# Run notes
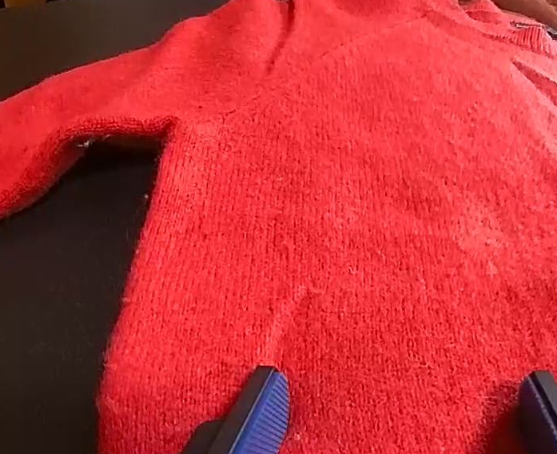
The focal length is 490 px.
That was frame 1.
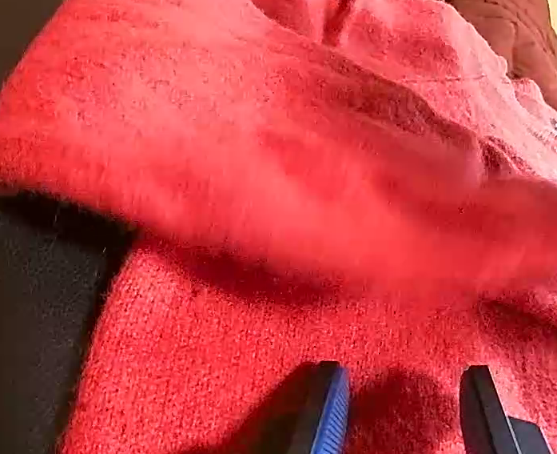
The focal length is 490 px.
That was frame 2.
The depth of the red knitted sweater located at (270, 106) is 6 inches.
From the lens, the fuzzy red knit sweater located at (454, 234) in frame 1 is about 6 inches away.
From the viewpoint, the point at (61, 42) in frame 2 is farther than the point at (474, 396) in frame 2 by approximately 1 inch.
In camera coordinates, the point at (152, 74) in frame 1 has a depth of 9 inches.
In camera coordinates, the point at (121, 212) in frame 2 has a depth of 5 inches.
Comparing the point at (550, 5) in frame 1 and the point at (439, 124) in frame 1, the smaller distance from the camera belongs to the point at (439, 124) in frame 1.
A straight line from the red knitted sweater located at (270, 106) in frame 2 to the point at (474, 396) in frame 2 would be 4 inches long.
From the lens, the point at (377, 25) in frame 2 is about 10 inches away.
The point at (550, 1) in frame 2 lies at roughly 28 inches from the camera.
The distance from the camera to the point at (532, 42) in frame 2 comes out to 20 inches.
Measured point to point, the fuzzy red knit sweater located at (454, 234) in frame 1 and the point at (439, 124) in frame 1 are 3 inches apart.
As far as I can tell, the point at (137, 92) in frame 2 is 5 inches from the camera.
